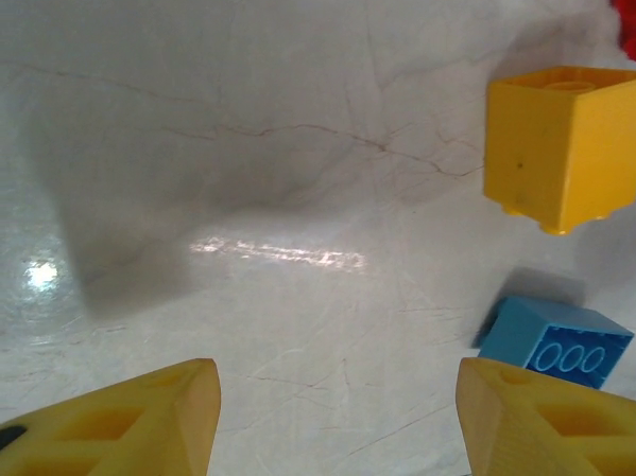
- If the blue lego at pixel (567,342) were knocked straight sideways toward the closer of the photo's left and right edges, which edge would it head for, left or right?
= right
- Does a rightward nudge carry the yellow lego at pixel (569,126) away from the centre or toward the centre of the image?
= away from the centre
